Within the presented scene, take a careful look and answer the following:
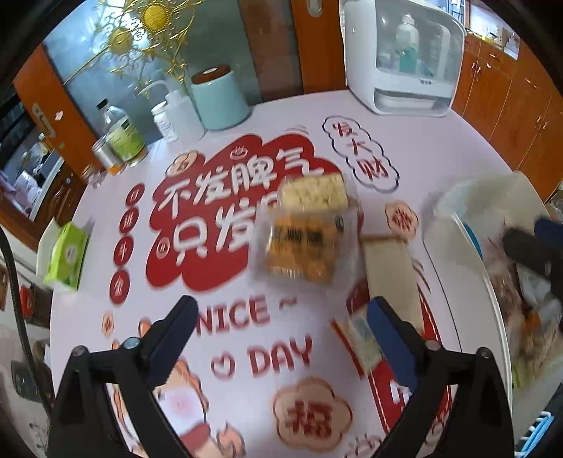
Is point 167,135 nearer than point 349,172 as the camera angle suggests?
No

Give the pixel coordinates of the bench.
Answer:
(88, 282)

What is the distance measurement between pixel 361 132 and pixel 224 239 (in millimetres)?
311

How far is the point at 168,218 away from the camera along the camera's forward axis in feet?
1.047

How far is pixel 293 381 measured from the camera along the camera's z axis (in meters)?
0.187

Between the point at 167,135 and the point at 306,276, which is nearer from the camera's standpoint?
the point at 306,276

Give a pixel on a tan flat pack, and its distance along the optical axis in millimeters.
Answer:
(391,275), 203 millimeters

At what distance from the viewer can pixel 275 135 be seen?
0.379 metres

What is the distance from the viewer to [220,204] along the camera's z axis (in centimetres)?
31.3

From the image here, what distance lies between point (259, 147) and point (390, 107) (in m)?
0.299

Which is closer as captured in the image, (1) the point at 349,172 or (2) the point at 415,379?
(2) the point at 415,379

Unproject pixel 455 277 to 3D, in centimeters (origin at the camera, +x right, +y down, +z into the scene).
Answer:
(18.6, 4.1, 17.1)

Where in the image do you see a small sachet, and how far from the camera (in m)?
(362,338), 0.182 m

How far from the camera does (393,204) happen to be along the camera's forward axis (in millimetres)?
269

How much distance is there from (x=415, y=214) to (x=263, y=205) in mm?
215

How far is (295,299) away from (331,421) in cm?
14.5

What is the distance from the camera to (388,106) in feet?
1.170

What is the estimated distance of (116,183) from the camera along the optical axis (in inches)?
16.33

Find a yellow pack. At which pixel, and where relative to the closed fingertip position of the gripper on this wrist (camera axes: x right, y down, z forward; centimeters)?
(313, 192), offset (4.2, -9.2, 13.3)

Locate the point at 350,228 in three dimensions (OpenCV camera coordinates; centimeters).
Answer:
(7.6, -1.1, 22.5)

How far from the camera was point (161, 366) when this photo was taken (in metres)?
0.065
